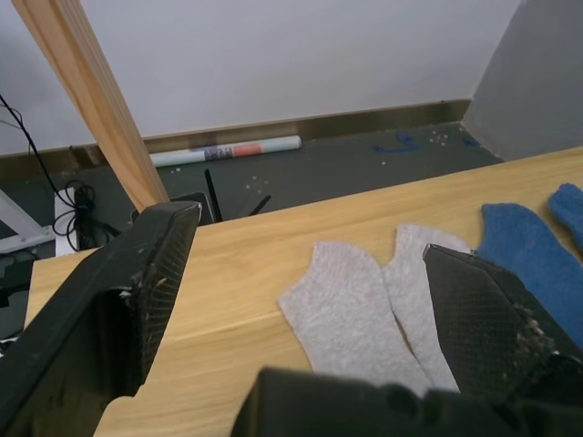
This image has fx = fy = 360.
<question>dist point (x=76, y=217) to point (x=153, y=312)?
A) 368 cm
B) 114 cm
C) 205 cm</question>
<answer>B</answer>
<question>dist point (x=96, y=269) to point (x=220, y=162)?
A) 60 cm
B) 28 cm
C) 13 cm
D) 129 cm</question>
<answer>D</answer>
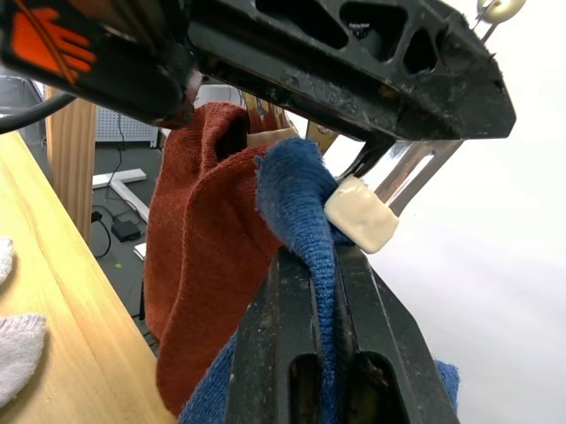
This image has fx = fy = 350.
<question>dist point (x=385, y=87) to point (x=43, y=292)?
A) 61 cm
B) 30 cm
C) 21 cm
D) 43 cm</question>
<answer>B</answer>
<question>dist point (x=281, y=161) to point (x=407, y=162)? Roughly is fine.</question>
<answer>3 cm.</answer>
